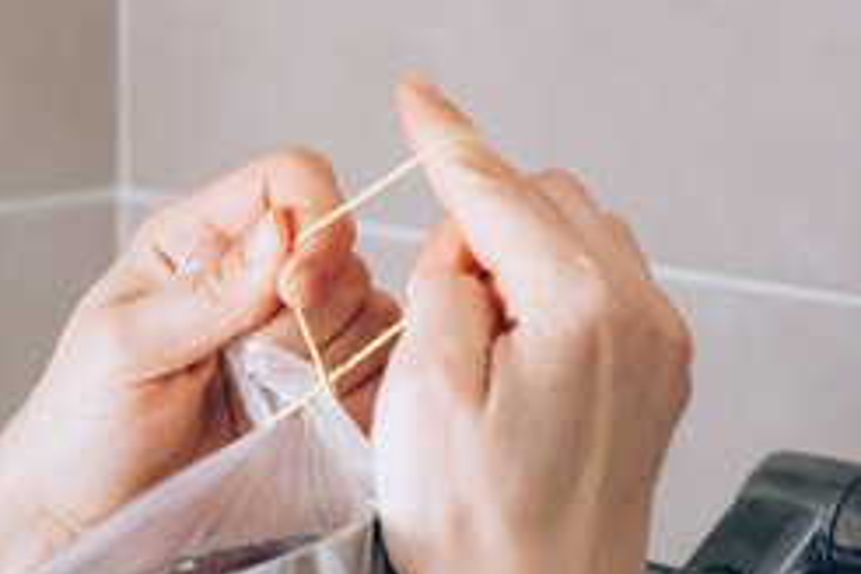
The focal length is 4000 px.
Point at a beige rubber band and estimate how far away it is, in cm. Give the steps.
Pixel: (390, 330)
Endpoints: (271, 425), (456, 131)
Apparent size = √((456 - 271)² + (425 - 131)²) = 347 px
Actual size ≈ 9.9 cm
Distance from the camera = focal length · actual size / apparent size = 4000 · 9.9 / 347 = 114.1 cm
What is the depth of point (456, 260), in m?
1.072
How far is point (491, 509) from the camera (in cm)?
103.6
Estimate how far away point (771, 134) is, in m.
1.312
